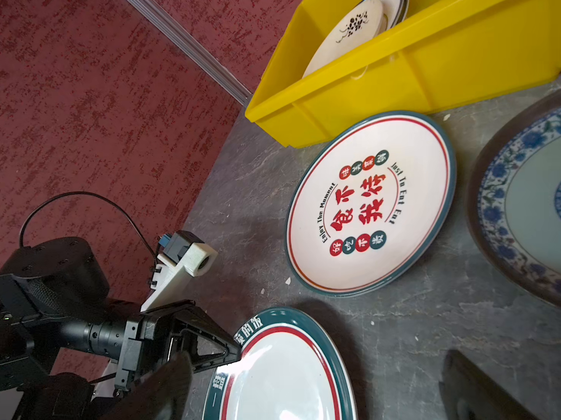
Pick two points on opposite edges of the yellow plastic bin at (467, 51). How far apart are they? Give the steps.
Physical size ~ 36.4 cm
Opposite edges: (263, 73), (558, 73)
Apparent size = 558 - 263 = 295 px
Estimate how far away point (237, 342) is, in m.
0.287
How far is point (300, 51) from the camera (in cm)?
44.8
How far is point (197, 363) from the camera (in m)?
0.278
